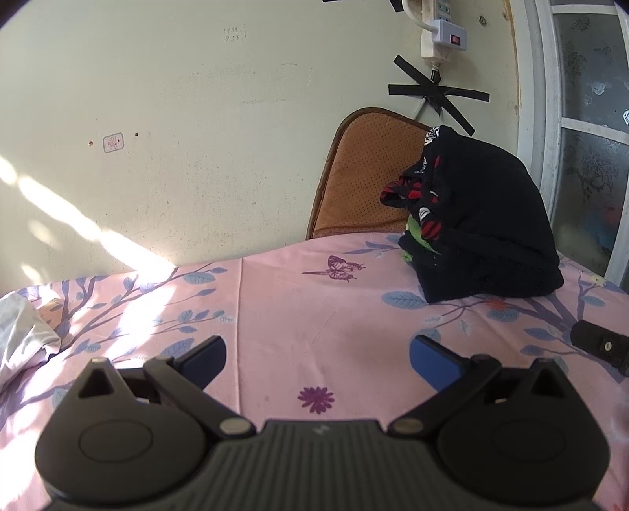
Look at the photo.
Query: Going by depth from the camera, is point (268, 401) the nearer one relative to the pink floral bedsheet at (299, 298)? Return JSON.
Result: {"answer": true}
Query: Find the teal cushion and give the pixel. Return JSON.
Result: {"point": null}
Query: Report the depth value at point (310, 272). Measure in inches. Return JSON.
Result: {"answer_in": 14.5}
